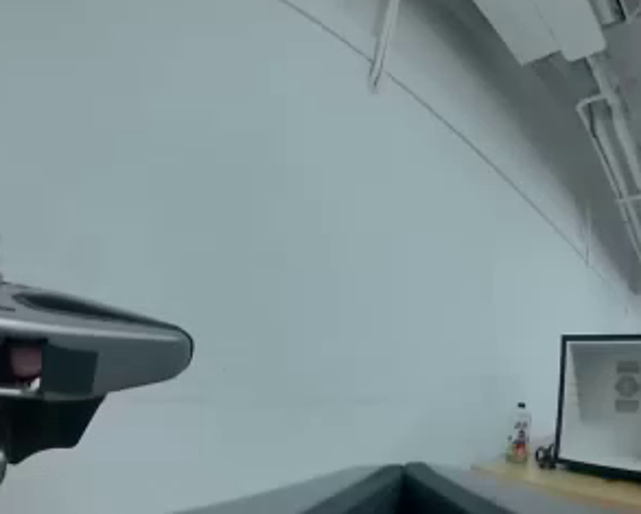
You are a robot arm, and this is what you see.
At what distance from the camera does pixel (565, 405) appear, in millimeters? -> 850 millimeters.
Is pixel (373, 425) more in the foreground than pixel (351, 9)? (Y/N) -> Y.
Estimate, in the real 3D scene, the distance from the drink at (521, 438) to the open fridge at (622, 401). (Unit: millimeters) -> 418 millimeters.
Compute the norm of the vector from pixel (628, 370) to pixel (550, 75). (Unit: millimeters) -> 2452 millimeters.
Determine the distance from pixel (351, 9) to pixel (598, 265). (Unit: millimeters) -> 3267 millimeters.
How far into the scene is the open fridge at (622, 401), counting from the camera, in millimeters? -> 808 millimeters.
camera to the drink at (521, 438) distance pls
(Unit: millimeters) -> 927 millimeters.
